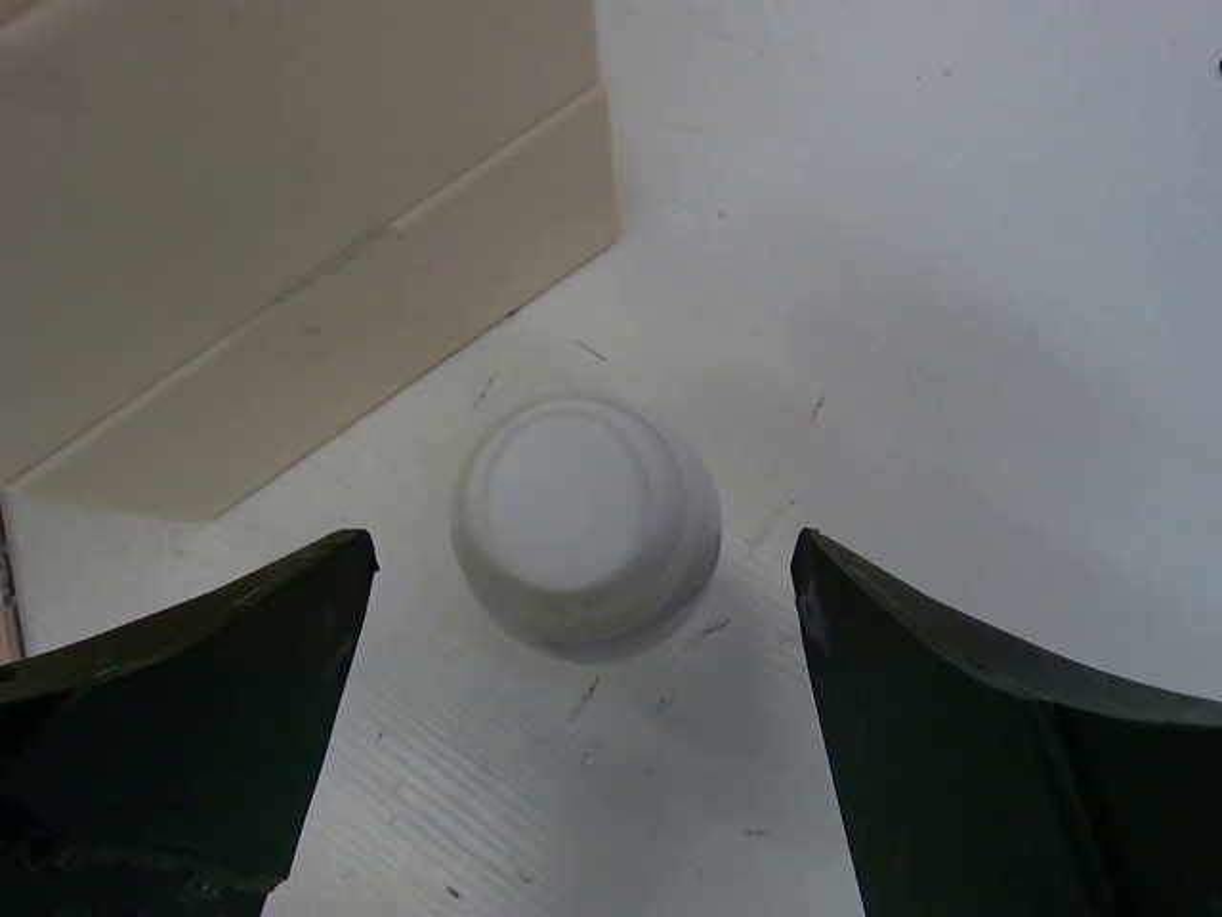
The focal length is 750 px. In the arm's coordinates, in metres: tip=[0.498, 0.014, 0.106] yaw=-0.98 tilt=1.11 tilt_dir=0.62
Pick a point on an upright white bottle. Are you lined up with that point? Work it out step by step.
Upright white bottle: at (589, 526)
Where the gripper would land if lowered vertically: (580, 552)
Error right in the picture ≈ 0.007 m
Error up in the picture ≈ -0.004 m
Picture right, in the arm's axes = (cos(yaw), sin(yaw)) = (cos(-0.98), sin(-0.98)) = (0.557, -0.830)
Picture up, in the arm's axes = (-sin(yaw), cos(yaw)) = (0.830, 0.557)
Move = error right × picture right + error up × picture up = 0.007 × (0.557, -0.830) + (-0.004) × (0.830, 0.557) = (0.001, -0.008) m
New position = tip + move = (0.498, 0.014) + (0.001, -0.008) = (0.499, 0.006) m
Distance to move = √(0.001² + (-0.008)²) = 0.008 m
Lined up (within 0.02 m)? 0.008 < 0.02, so yes
